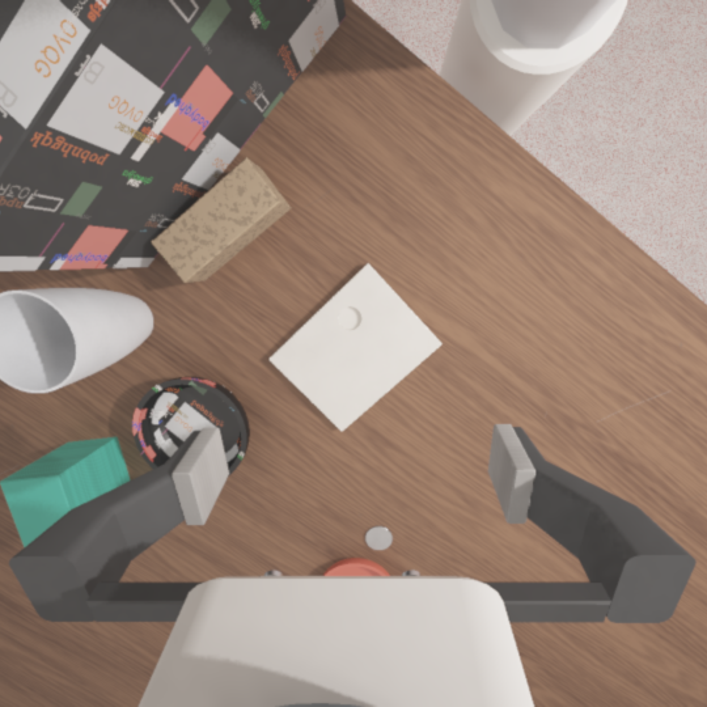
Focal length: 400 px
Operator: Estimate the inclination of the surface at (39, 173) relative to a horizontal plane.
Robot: Around 90°
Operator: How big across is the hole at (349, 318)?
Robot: Around 1.7 cm
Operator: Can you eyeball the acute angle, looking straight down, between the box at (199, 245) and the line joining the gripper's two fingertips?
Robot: Around 36°
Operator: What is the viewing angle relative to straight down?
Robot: Around 14°
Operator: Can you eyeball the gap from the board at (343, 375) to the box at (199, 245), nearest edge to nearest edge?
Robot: Around 6.3 cm
